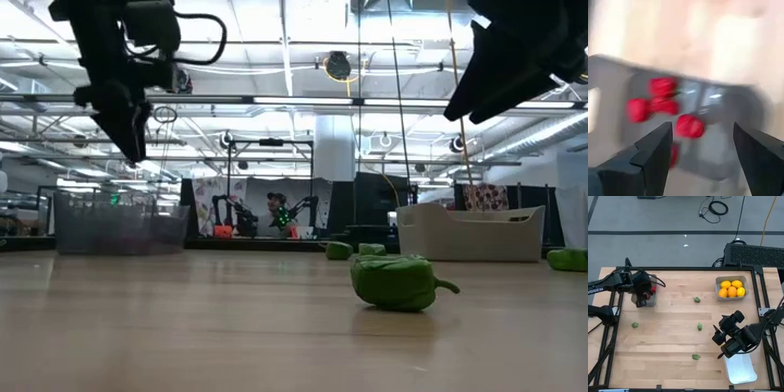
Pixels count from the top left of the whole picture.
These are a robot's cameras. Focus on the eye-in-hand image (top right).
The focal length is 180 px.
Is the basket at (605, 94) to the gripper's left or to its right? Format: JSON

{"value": "left"}

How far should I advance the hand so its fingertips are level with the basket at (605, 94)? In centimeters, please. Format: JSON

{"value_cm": 16.2}

